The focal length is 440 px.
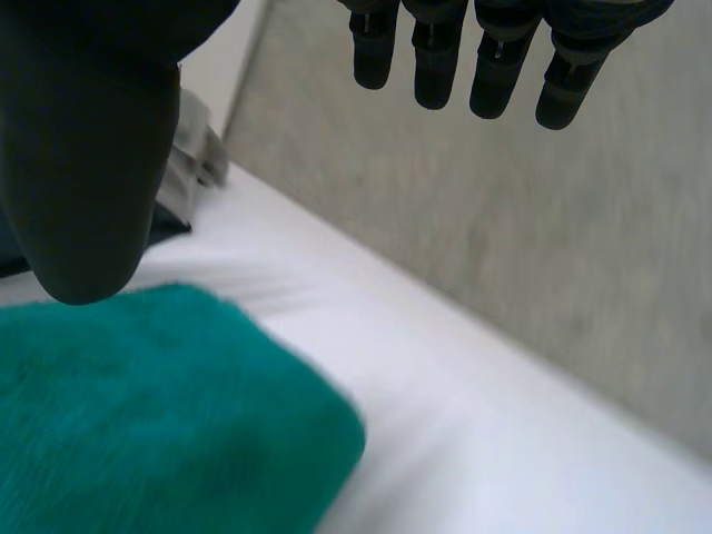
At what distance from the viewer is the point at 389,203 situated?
75.1cm

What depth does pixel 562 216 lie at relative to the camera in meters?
0.603

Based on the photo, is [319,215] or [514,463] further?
[319,215]

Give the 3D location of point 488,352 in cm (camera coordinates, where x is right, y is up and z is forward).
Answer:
(18.2, -11.8, 58.2)

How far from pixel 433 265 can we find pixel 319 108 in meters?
0.368

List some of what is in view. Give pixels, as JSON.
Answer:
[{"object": "towel", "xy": [144, 424]}]

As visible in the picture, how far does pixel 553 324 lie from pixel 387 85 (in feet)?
1.520

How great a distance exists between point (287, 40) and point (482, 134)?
451 mm

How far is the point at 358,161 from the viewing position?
2.558 feet

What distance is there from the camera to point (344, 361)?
401mm

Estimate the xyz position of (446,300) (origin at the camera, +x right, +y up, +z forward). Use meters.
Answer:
(0.151, -0.060, 0.701)

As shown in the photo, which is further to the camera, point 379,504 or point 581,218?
point 581,218

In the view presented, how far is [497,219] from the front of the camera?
0.652 meters

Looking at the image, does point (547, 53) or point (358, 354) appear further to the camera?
point (547, 53)

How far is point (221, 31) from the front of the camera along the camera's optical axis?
83.0cm

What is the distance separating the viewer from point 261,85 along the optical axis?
89.9cm

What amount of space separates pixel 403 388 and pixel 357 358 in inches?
1.98

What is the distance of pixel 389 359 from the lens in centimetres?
43.9
